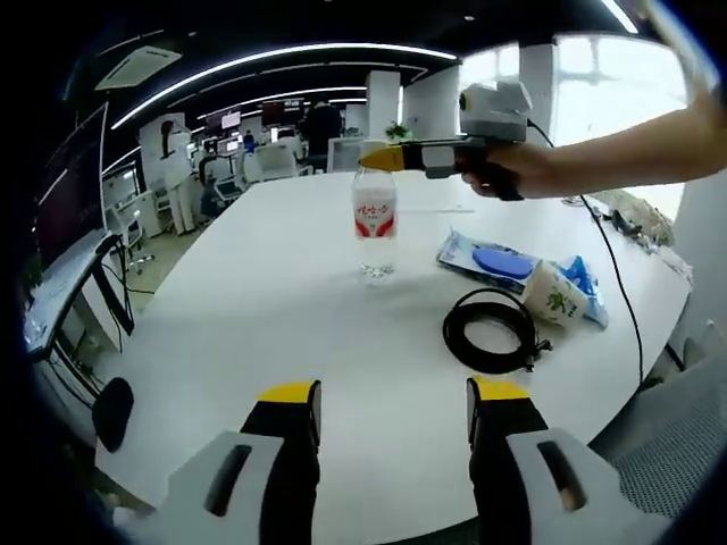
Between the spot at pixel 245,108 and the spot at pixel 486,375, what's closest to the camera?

spot at pixel 486,375

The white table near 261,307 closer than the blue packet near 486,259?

yep

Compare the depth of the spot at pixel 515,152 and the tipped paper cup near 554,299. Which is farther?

tipped paper cup near 554,299

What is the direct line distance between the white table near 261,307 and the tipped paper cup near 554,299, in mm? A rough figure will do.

371

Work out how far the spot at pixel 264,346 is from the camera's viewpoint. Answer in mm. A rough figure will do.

233

